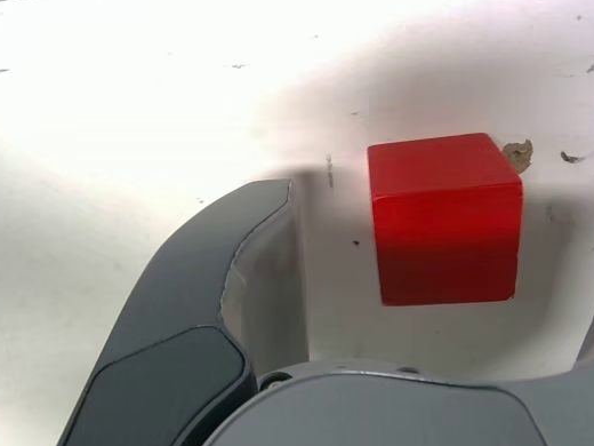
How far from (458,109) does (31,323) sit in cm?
21.9

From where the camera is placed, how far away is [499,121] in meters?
0.148

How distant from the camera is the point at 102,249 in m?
0.192

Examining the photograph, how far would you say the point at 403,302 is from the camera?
0.139m

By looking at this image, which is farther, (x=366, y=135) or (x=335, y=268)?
(x=335, y=268)

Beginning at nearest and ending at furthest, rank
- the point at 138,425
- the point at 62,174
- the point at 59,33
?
the point at 138,425
the point at 59,33
the point at 62,174

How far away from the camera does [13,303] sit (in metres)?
0.215

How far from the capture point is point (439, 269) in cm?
13.2

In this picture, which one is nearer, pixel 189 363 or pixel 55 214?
pixel 189 363

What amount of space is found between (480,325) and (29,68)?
0.665 feet

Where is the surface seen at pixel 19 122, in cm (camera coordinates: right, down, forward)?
(-10.5, -3.8, 16.6)

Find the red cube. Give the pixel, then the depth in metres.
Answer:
[446,218], 0.124 metres

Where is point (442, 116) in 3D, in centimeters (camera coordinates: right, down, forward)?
(4.9, -3.6, 14.9)

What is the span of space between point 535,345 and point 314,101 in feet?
0.467

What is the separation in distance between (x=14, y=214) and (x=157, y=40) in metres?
0.102

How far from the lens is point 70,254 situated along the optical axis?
19.5 centimetres

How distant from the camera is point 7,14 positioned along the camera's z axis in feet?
0.483

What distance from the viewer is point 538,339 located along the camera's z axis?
0.192 meters
